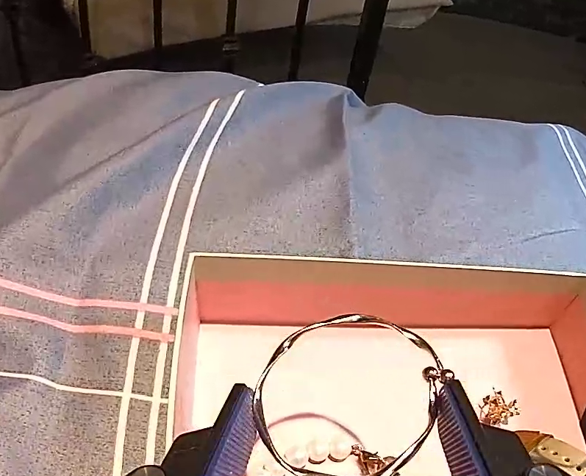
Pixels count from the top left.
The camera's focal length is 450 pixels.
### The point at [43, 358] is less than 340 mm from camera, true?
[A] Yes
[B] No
[A]

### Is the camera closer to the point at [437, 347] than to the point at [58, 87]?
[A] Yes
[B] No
[A]

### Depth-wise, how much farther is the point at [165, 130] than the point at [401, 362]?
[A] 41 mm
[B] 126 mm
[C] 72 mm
[C]

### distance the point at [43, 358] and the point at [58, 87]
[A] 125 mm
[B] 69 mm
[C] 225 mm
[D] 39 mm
[C]

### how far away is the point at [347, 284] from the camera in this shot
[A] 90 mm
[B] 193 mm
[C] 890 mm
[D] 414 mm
[B]

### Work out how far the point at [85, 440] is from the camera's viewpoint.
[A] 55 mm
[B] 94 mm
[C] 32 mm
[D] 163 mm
[D]

